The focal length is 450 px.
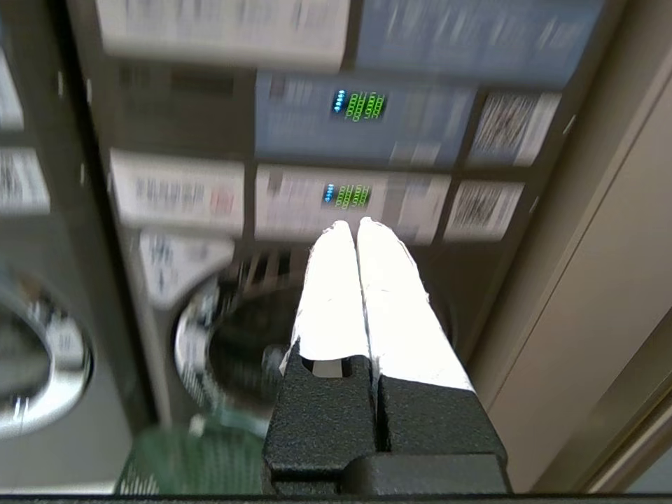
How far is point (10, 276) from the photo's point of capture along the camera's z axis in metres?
0.74

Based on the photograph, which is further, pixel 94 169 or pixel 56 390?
pixel 56 390

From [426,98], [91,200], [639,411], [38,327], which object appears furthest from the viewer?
[38,327]

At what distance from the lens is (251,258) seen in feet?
2.40

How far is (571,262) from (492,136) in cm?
29.5

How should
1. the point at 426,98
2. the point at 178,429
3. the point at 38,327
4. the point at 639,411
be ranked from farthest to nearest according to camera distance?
1. the point at 178,429
2. the point at 38,327
3. the point at 426,98
4. the point at 639,411

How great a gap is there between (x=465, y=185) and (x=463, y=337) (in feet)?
1.21

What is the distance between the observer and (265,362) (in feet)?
2.98

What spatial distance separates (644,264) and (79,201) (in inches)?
37.20

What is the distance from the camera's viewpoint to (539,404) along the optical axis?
3.473 ft

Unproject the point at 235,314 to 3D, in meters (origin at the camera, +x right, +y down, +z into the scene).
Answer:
(-0.180, 0.112, 0.815)

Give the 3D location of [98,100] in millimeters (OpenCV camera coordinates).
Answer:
(-306, -195, 577)

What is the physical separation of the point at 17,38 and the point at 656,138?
851 mm

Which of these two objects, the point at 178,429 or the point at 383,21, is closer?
the point at 383,21

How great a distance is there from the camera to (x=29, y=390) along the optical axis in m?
0.92

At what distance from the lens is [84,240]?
0.73m

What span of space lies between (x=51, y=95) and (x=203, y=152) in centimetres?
21.2

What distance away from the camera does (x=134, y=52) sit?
1.750 ft

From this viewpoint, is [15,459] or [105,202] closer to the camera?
[105,202]

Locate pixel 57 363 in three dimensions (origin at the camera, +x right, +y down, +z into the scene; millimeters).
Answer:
(-549, 220, 878)

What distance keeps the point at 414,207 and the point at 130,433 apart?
0.86m

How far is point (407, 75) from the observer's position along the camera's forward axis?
0.57 meters

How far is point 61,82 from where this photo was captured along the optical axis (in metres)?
0.59
